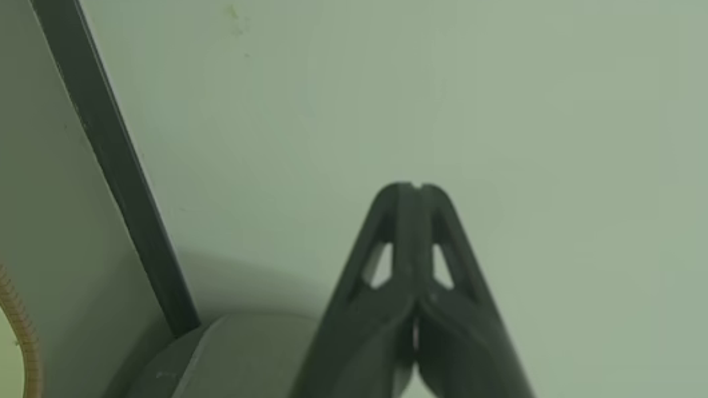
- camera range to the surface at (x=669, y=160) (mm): 626
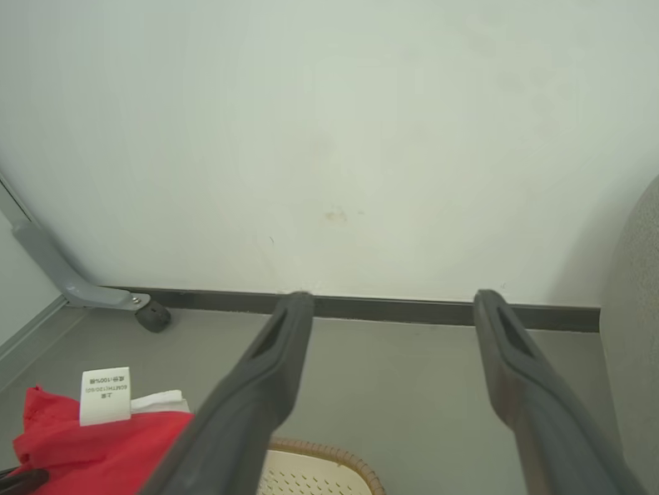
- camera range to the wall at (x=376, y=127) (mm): 501
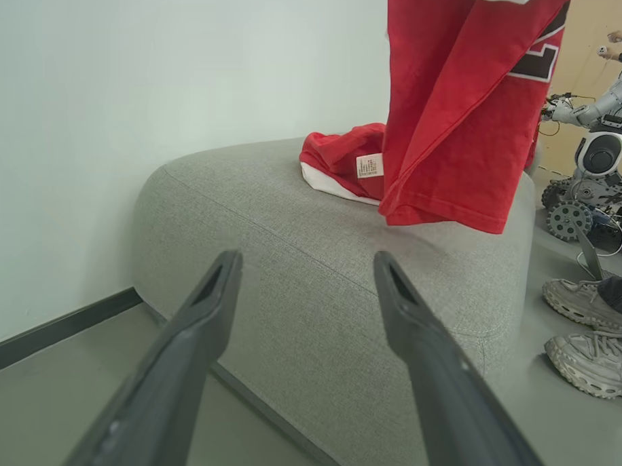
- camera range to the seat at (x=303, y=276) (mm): 359
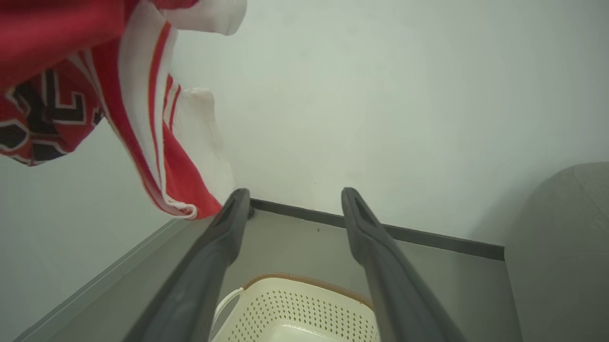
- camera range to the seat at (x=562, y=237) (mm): 302
